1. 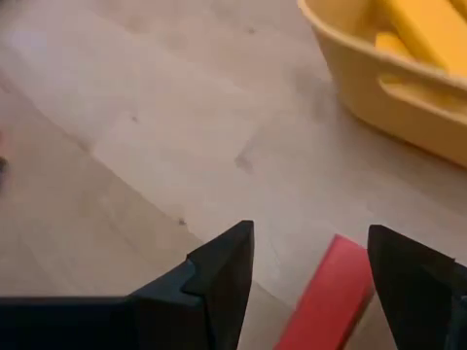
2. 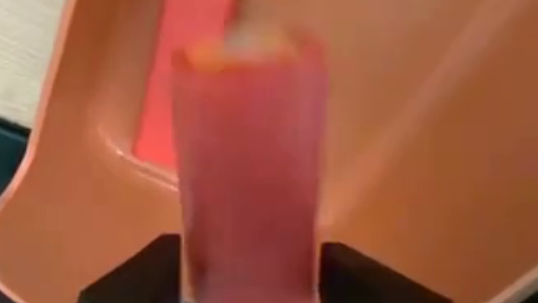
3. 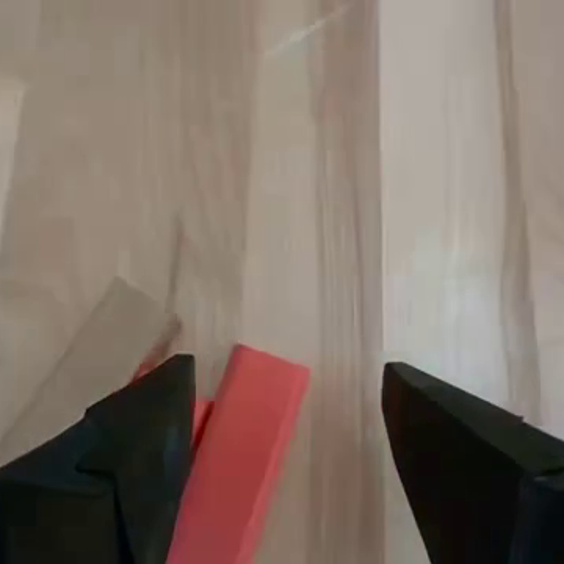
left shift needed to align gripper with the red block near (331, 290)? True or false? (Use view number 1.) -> false
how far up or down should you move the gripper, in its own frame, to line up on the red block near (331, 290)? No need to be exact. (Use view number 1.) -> down: 0.04 m
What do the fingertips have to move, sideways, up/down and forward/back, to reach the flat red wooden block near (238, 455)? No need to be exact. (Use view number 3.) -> left: 0.01 m / down: 0.04 m / forward: 0.03 m
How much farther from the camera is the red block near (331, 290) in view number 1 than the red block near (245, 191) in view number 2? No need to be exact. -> 0.05 m
